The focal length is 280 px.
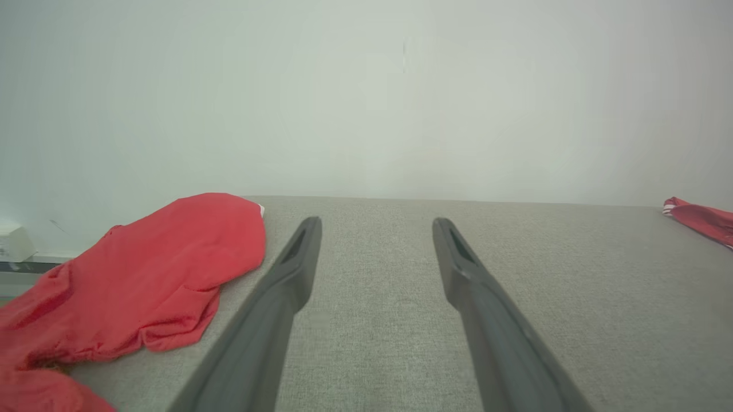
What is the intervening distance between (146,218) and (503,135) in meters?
0.67

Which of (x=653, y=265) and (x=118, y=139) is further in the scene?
(x=118, y=139)

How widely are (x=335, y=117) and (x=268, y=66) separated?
0.16m

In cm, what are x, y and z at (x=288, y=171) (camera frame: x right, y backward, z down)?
(-17.8, -63.6, -10.5)

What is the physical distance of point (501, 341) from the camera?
63 mm

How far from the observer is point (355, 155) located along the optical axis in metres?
0.62

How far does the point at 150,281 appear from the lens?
0.26m

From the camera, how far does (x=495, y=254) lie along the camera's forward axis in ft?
1.08

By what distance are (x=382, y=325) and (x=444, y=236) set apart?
16.9cm

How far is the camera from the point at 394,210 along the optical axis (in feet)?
1.42

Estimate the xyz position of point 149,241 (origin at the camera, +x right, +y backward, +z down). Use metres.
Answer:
(-0.250, -0.311, 0.028)

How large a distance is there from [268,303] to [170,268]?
26.7cm

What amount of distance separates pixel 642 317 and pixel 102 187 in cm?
99.8

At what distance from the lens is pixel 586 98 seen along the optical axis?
57.6cm

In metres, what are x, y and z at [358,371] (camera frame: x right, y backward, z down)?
(-0.006, -0.207, 0.117)

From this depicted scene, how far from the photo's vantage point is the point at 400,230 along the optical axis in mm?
371

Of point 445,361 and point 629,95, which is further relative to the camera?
point 629,95

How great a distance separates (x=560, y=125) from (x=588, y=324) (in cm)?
52.1

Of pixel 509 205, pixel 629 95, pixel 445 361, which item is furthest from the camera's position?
pixel 629 95

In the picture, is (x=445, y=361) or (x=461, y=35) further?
(x=461, y=35)

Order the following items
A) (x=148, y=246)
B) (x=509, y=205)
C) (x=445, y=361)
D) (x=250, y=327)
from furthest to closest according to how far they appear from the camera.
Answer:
(x=509, y=205) → (x=148, y=246) → (x=445, y=361) → (x=250, y=327)

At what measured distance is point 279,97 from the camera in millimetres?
565

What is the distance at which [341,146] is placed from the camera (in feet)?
2.01
